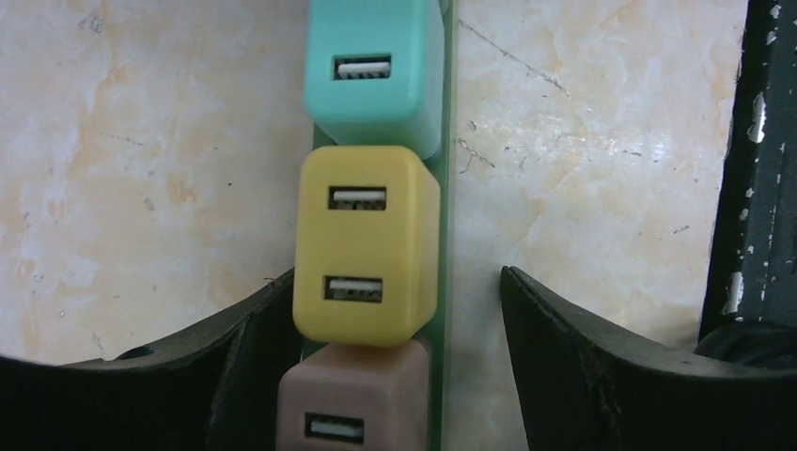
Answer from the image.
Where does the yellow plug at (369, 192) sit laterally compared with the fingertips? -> 0.7cm left
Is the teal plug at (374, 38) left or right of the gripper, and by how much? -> 0.6cm left
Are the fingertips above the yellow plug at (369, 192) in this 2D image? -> no
